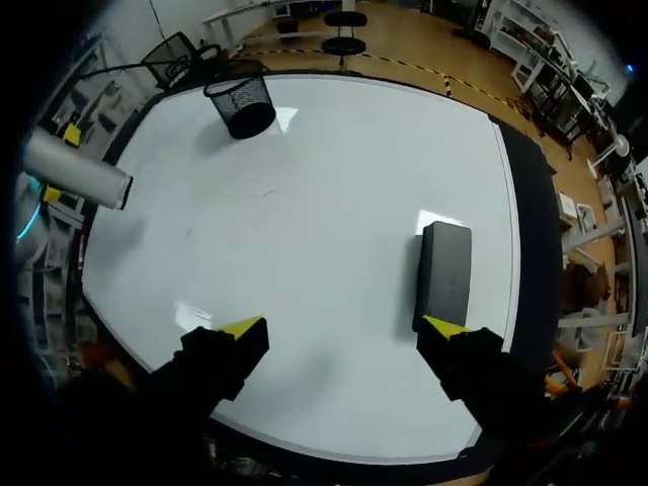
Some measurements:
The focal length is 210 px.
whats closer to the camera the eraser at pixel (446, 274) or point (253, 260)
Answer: The nearer one is the eraser at pixel (446, 274).
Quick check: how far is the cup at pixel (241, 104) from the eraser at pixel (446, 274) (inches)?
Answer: I'd say 12.3in.
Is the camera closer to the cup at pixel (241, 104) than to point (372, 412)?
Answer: No
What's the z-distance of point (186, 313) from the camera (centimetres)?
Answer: I'd estimate 21.2cm.
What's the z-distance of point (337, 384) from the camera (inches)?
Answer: The camera is 7.5in from point (337, 384).
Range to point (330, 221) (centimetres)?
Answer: Its depth is about 23.7cm.
